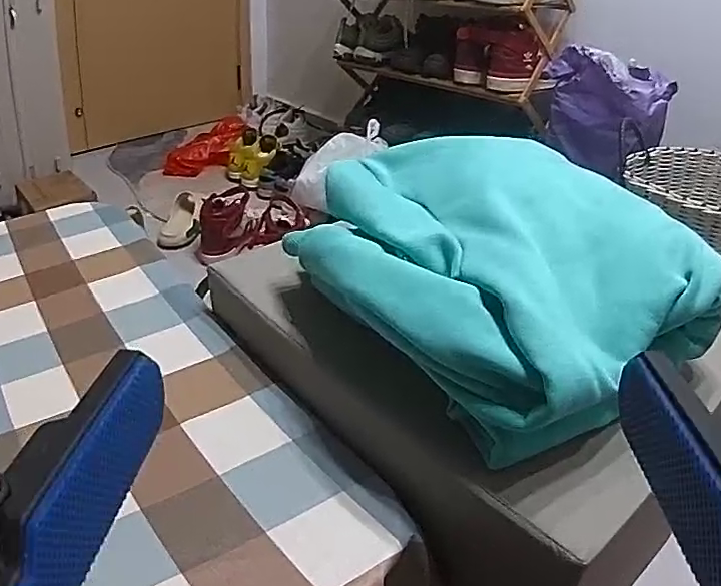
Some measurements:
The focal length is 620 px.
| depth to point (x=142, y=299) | 43.2 cm. |
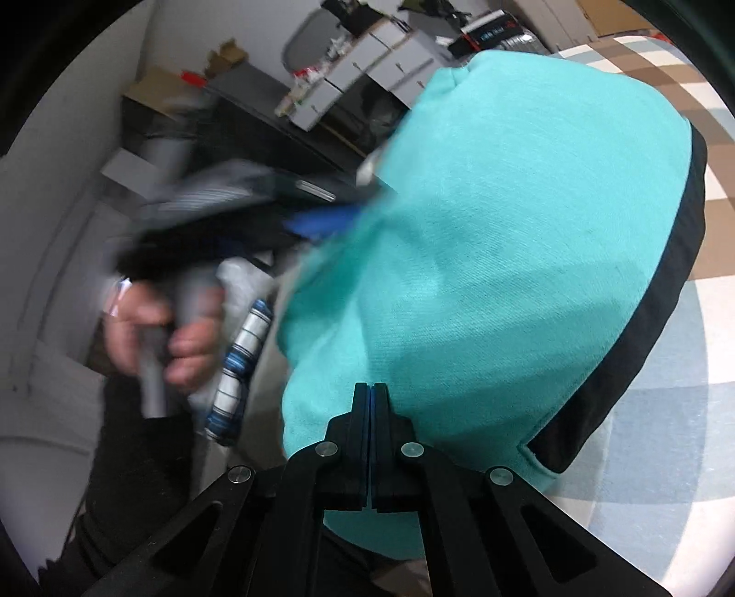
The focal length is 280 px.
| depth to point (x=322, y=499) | 6.3 cm. |
